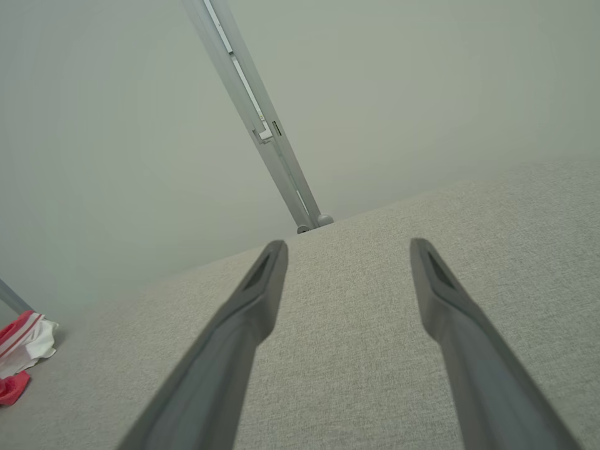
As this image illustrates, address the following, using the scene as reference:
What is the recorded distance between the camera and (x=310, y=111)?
556 mm

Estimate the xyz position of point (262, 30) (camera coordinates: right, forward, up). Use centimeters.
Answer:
(-6.0, 50.3, 31.7)

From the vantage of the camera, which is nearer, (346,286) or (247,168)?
(346,286)

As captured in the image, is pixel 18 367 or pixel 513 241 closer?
pixel 513 241

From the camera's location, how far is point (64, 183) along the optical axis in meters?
0.710

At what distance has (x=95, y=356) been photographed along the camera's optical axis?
0.432 meters

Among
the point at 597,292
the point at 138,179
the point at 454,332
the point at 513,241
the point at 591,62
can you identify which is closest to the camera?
the point at 454,332

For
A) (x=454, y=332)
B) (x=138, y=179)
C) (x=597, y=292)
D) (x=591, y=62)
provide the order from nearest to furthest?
(x=454, y=332) < (x=597, y=292) < (x=591, y=62) < (x=138, y=179)

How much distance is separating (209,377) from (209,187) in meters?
0.627

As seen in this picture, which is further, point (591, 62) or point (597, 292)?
point (591, 62)

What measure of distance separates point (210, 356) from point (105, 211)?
781 millimetres

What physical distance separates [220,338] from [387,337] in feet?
0.694

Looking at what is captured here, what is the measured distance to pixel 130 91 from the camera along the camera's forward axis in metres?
0.591

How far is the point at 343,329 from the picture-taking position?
0.279 m

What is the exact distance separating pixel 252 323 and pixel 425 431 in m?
0.173

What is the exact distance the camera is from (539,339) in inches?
7.76

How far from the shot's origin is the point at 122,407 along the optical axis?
0.325m

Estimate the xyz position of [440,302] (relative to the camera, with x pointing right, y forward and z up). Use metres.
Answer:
(0.038, 0.078, -0.021)

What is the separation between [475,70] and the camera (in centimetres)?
49.0

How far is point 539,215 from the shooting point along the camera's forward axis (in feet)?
0.971

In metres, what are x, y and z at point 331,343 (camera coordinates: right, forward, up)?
(0.028, 0.273, -0.106)

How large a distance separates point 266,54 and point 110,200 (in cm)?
46.7

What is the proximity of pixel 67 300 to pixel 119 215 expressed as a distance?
36.5 centimetres
